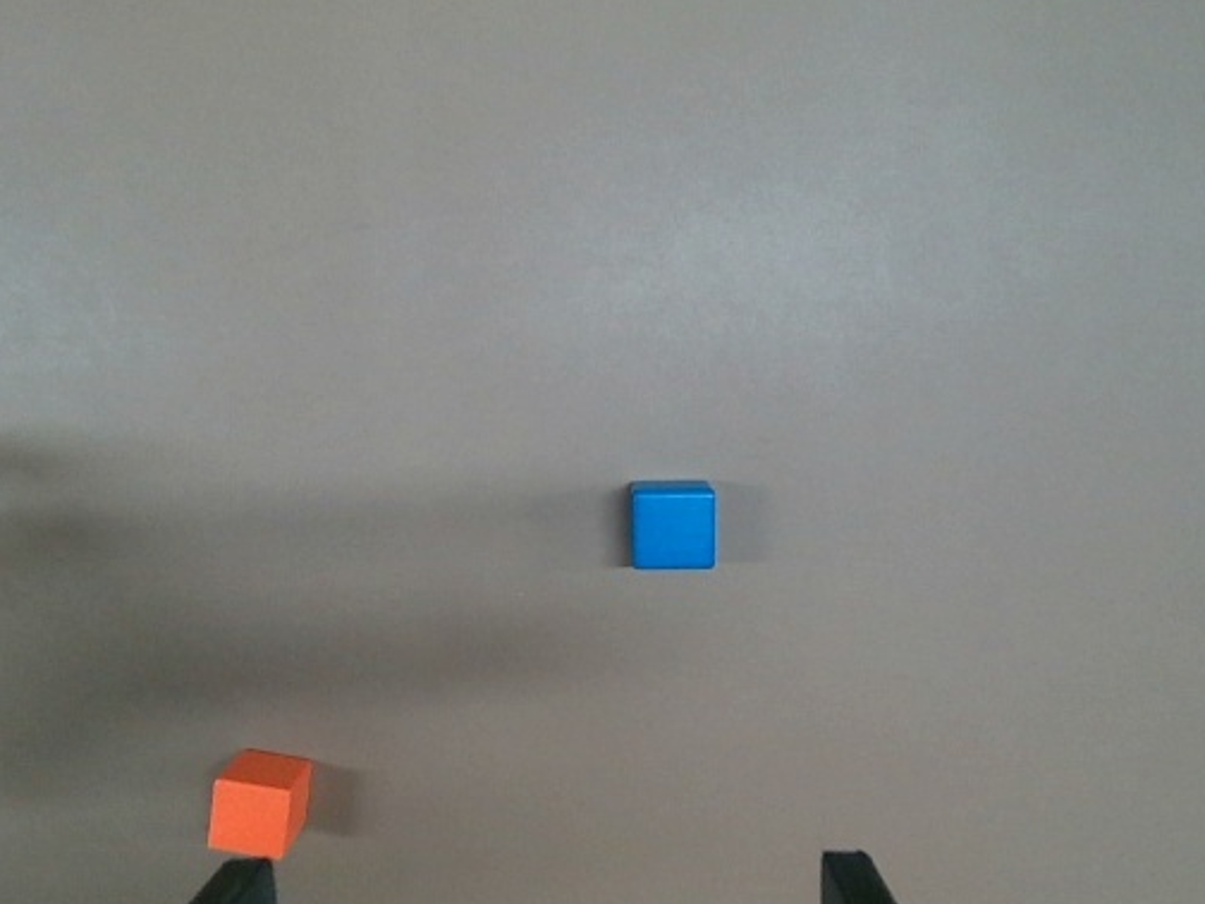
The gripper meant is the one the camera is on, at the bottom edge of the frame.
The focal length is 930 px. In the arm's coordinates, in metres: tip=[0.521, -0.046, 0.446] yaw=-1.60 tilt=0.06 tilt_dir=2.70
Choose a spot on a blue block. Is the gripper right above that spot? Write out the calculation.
Blue block: at (670, 510)
Going straight down, the gripper lands at: (604, 506)
Offset right in the image ~ 0.041 m
Offset up in the image ~ 0.004 m
Image right, in the arm's axes = (cos(yaw), sin(yaw)) = (cos(-1.60), sin(-1.60)) = (-0.029, -1.000)
Image up, in the arm's axes = (-sin(yaw), cos(yaw)) = (1.000, -0.029)
Move = offset right * image right + offset up * image up = 0.041 * (-0.029, -1.000) + 0.004 * (1.000, -0.029) = (0.003, -0.041) m
New position = tip + move = (0.521, -0.046) + (0.003, -0.041) = (0.524, -0.087) m
Length of the move = sqrt(0.003**2 + (-0.041)**2) = 0.041 m
Lined up (within 0.02 m)? 0.041 >= 0.02, so no
